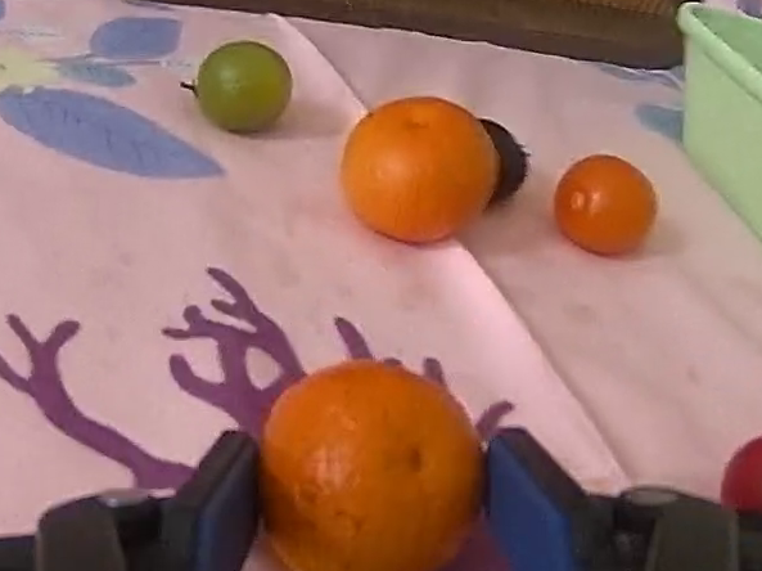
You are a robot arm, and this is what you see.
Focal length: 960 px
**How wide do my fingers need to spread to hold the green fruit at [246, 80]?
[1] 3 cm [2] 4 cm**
[1] 3 cm

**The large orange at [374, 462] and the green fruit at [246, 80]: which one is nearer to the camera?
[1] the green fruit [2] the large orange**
[2] the large orange

